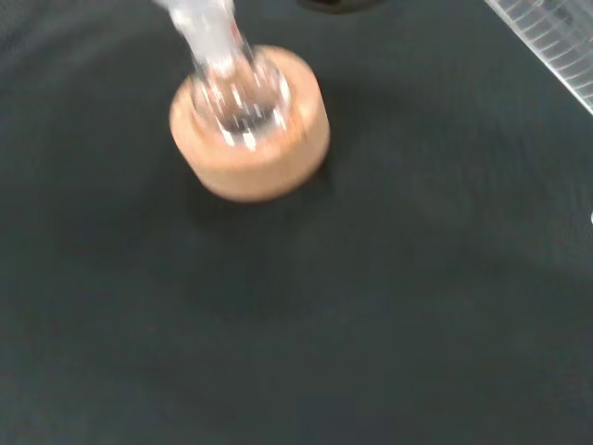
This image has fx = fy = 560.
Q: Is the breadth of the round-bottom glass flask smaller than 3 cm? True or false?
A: False.
